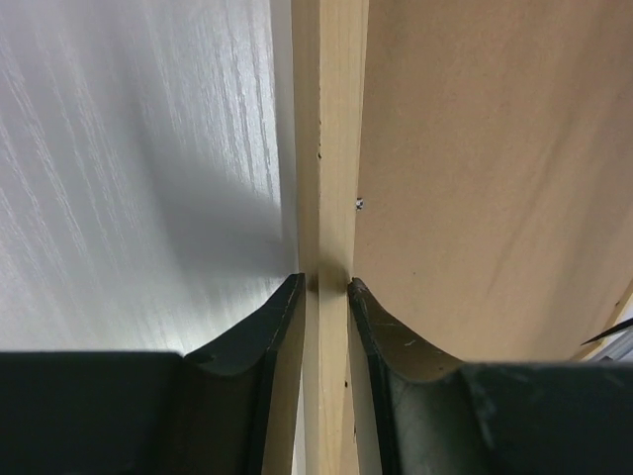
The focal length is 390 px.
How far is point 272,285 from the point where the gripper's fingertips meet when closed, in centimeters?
2.0

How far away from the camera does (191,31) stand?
0.09 meters

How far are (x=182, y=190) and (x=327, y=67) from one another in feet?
0.18

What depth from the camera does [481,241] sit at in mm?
203

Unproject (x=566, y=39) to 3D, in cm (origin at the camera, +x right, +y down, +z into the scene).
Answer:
(10.3, -8.4, 16.1)

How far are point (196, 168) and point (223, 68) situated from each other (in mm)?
29

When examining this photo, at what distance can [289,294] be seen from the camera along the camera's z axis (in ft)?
0.40

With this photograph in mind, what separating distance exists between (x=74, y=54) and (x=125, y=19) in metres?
0.01

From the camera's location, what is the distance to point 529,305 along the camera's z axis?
27.3cm

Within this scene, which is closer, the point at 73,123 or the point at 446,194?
the point at 73,123

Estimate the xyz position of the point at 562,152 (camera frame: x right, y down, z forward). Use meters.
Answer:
(0.129, -0.046, 0.204)

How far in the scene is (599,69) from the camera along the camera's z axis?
0.18 m

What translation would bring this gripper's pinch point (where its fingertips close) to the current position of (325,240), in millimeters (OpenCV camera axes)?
(1, -18, -19)

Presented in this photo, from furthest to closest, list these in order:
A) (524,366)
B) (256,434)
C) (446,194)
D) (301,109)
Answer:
(446,194), (301,109), (256,434), (524,366)

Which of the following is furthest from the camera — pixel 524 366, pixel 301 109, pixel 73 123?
pixel 301 109

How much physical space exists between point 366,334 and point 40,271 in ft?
0.29

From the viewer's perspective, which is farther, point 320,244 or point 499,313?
point 499,313

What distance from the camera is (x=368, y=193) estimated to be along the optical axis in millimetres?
147

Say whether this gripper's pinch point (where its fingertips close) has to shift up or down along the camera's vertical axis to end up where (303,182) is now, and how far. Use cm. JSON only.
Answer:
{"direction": "up", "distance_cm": 3.7}

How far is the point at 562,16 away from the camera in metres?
0.15

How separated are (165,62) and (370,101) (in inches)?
2.49

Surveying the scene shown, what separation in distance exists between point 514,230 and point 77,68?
0.21m

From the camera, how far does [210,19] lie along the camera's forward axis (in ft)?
0.31

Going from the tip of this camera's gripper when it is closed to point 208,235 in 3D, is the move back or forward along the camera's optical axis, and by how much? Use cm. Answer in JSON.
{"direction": "back", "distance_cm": 2.4}

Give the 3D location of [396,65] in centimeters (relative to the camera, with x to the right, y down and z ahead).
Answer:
(2.4, -5.6, 12.4)

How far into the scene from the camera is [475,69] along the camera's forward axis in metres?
0.14

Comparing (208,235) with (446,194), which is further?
(446,194)
